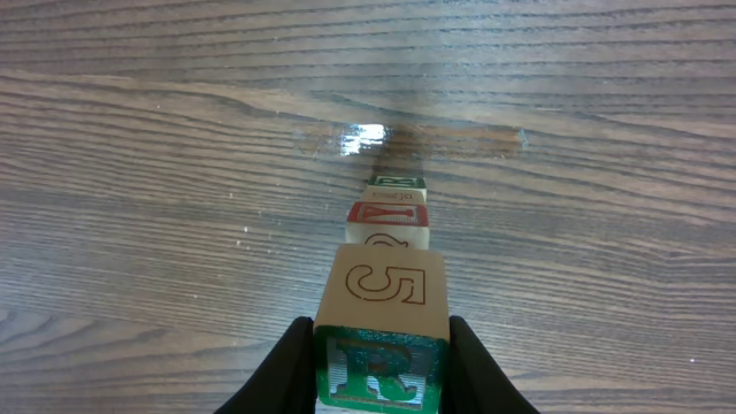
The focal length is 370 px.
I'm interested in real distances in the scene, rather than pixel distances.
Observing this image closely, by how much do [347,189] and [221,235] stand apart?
86 mm

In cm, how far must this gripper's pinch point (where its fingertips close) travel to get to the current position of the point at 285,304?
16.1

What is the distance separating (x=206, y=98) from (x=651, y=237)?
0.27 metres

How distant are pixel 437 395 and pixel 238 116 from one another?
0.18 metres

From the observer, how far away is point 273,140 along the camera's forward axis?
21.6 centimetres

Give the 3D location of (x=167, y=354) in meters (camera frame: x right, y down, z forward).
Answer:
(-0.144, 0.104, 0.262)

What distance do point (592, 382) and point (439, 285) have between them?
0.714 feet

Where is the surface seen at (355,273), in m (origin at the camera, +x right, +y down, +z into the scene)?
(-0.004, 0.016, 0.095)

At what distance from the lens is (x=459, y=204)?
0.713ft

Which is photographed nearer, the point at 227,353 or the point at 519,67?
the point at 519,67

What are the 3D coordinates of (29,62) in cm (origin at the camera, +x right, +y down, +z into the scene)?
(-19.8, -8.5, 21.6)

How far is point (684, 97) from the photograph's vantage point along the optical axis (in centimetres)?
19.3

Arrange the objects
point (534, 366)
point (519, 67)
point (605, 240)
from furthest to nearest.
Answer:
point (534, 366) → point (605, 240) → point (519, 67)

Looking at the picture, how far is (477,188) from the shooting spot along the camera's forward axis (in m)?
0.21

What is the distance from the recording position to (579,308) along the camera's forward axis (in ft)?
0.75

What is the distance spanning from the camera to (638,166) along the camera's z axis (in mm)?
203

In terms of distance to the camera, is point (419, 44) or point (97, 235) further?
point (97, 235)

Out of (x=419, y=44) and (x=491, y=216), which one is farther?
(x=491, y=216)

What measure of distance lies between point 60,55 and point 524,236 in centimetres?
28.9

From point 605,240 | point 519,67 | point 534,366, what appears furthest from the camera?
point 534,366

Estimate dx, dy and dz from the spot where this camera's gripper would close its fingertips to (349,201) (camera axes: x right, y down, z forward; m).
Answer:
(-0.012, -0.038, 0.127)

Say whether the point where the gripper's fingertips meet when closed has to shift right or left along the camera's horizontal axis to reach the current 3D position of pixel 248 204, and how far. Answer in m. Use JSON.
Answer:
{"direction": "left", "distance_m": 0.073}

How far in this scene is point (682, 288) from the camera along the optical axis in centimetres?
22.0

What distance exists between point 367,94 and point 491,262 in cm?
12.3

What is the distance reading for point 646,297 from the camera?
0.731 feet

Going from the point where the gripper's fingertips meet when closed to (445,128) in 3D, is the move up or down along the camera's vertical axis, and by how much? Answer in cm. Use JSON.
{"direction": "up", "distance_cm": 7.8}

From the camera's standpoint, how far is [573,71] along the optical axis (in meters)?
0.19
